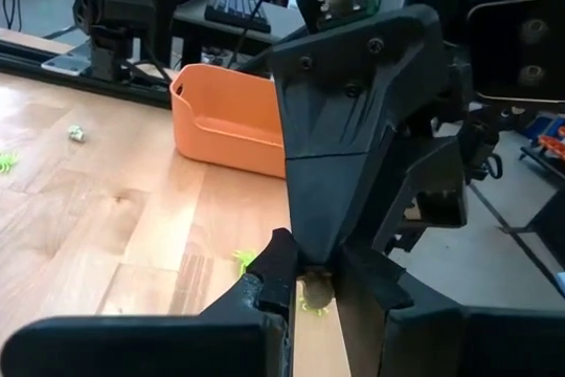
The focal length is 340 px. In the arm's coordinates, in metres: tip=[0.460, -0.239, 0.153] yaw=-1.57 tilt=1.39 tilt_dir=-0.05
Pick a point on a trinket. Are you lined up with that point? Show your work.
Trinket: at (316, 285)
Spot straight below the gripper: (307, 250)
Gap right in the picture ≈ 0.002 m
Gap up in the picture ≈ -0.014 m
Picture right, in the arm's axes = (cos(yaw), sin(yaw)) = (cos(-1.57), sin(-1.57)) = (0.001, -1.000)
Picture up, in the arm's axes = (-sin(yaw), cos(yaw)) = (1.000, 0.001)
Move = gap right × picture right + gap up × picture up = 0.002 × (0.001, -1.000) + (-0.014) × (1.000, 0.001) = (-0.014, -0.002) m
New position = tip + move = (0.460, -0.239) + (-0.014, -0.002) = (0.446, -0.241) m
Distance to move = √((-0.014)² + (-0.002)²) = 0.014 m
Lined up (within 0.02 m)? 0.014 < 0.02, so yes
